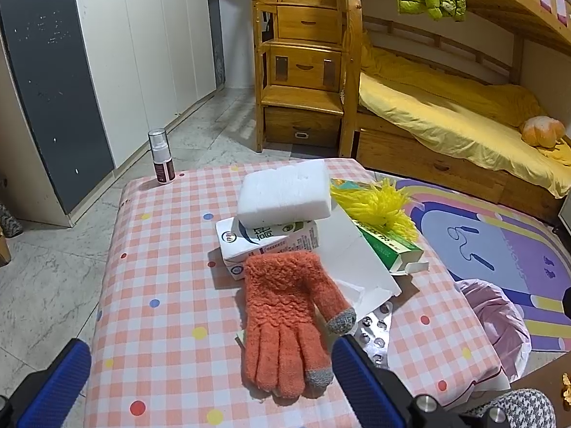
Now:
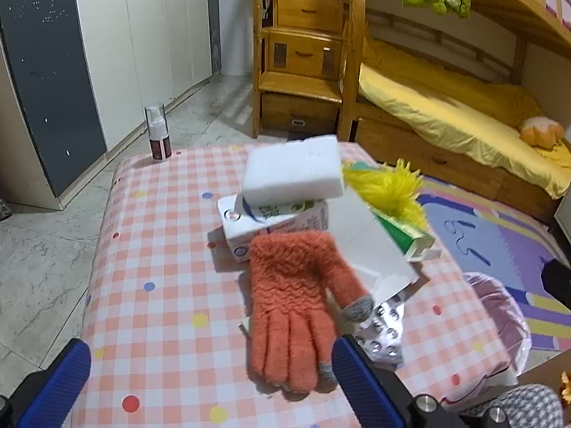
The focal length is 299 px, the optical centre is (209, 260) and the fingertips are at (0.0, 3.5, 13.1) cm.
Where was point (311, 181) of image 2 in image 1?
[300, 204]
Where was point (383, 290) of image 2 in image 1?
[366, 303]
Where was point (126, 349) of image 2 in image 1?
[133, 360]
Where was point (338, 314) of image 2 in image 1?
[323, 326]
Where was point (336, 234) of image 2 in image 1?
[324, 252]
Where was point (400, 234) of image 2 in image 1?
[385, 249]
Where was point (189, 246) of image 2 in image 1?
[191, 265]
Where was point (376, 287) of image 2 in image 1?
[360, 300]
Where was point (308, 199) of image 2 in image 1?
[297, 220]
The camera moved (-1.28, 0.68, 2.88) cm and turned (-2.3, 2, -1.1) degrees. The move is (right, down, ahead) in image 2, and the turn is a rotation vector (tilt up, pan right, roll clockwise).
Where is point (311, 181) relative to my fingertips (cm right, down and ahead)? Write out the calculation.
Same point in image 1: (300, 204)
Lens distortion: too large to triangulate
Estimated depth ≈ 25.9 cm
Right of the camera ≈ 9.5 cm
Down from the camera ≈ -7.3 cm
Offset = (right, down, depth) - fingertips = (9.5, -7.3, 25.9) - (0.0, 3.5, 13.1) = (9.5, -10.8, 12.8) cm
Would the fingertips close on that exact spot? no
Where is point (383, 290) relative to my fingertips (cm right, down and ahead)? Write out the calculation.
Same point in image 1: (366, 303)
Lens distortion: too large to triangulate
Estimated depth ≈ 22.0 cm
Right of the camera ≈ 14.6 cm
Down from the camera ≈ 2.6 cm
Offset = (right, down, depth) - fingertips = (14.6, 2.6, 22.0) - (0.0, 3.5, 13.1) = (14.6, -0.9, 8.9) cm
Would the fingertips close on that exact spot? no
